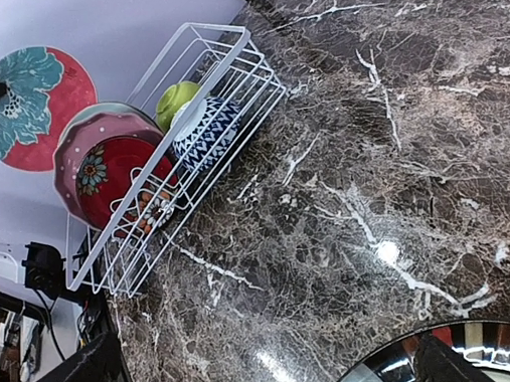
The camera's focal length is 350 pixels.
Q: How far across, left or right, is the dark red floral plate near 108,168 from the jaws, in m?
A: Estimate: 0.234 metres to the left.
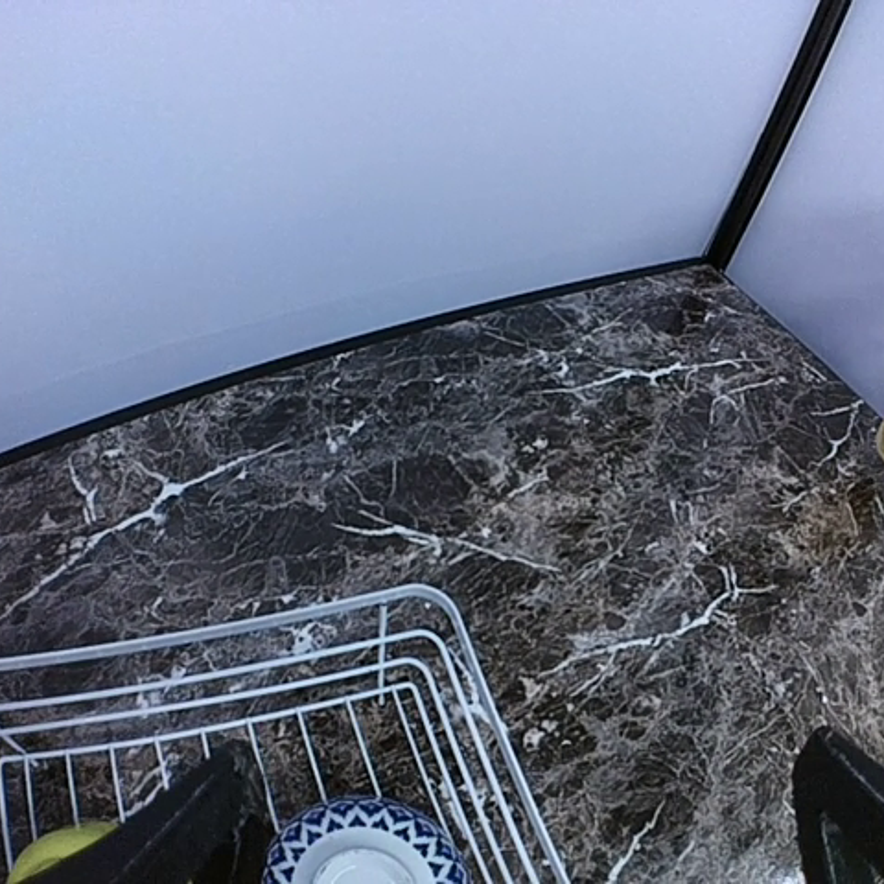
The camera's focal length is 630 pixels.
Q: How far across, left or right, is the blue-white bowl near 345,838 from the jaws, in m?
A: Estimate: 0.084 metres to the left.
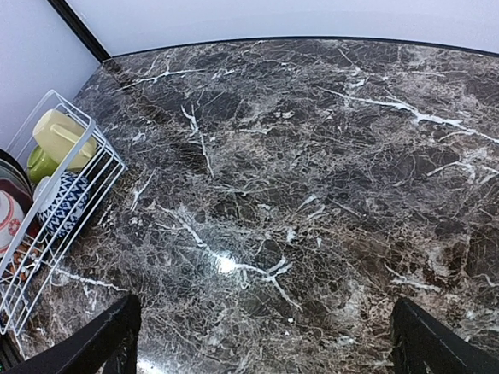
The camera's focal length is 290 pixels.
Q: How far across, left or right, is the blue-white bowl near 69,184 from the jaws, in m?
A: Estimate: 0.300 metres to the left.
